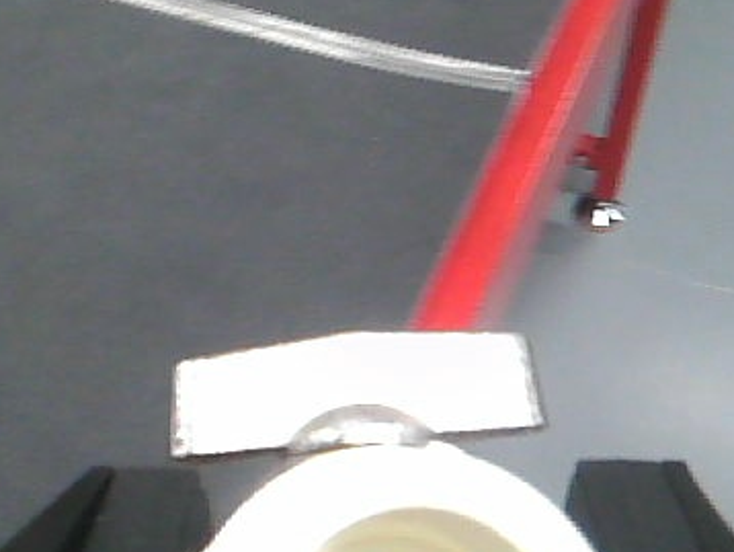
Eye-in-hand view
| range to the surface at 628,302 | 1.67 meters |
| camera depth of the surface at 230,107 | 0.71 meters |
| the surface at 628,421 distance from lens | 1.54 meters |
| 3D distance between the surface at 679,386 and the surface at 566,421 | 0.19 meters |
